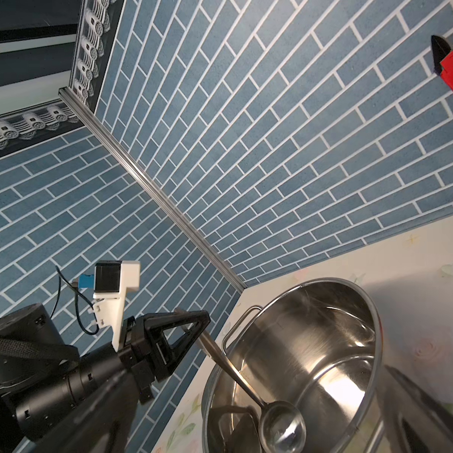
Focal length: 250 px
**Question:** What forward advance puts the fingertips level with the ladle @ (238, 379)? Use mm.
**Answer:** Approximately 178 millimeters

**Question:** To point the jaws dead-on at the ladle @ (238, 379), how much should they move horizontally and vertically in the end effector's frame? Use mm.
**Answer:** 17 millimeters to the left, 249 millimeters down

